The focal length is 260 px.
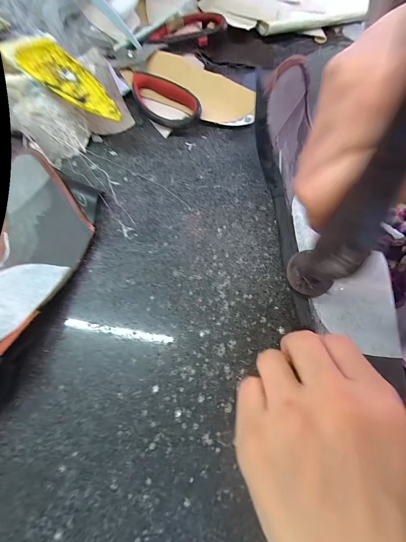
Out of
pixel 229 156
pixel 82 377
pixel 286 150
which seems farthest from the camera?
pixel 229 156

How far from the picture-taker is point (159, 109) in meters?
0.277

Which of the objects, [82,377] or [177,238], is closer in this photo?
[82,377]

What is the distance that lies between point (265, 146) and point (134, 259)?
0.142m

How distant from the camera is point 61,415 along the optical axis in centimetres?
16.8

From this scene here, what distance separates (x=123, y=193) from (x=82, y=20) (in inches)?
9.77

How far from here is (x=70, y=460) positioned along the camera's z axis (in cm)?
15.9

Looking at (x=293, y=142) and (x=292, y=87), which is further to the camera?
(x=293, y=142)

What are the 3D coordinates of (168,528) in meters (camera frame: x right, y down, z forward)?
(-0.020, 0.146, 0.146)

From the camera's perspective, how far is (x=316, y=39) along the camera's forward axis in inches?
12.81

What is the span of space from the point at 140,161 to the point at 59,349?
181 mm

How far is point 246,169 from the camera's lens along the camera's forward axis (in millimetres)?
246

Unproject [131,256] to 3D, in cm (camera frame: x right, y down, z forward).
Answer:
(-6.0, -1.2, 21.3)

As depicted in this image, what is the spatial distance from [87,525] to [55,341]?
0.110m

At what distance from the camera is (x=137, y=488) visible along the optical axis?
0.502 ft

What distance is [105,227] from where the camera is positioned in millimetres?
223

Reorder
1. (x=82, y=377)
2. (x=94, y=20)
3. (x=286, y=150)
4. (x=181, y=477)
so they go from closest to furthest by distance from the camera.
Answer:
(x=181, y=477) → (x=82, y=377) → (x=286, y=150) → (x=94, y=20)

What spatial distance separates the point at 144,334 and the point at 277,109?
20.1 centimetres

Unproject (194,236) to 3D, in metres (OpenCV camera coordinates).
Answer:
(-0.007, -0.029, 0.220)

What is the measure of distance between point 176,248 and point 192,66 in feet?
0.716

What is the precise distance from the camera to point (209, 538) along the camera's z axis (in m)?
0.144

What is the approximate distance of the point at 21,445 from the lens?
16.2 centimetres

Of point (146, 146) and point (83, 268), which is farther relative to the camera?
point (146, 146)
